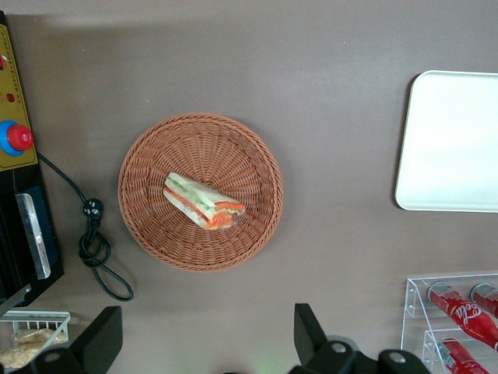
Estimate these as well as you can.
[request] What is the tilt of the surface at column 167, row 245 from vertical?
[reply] ~33°
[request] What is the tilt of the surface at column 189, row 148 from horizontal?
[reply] ~3°
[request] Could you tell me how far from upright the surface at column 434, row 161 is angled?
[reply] ~90°
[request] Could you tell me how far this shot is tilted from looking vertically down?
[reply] ~13°
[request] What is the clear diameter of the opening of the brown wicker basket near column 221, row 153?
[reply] ~0.272 m
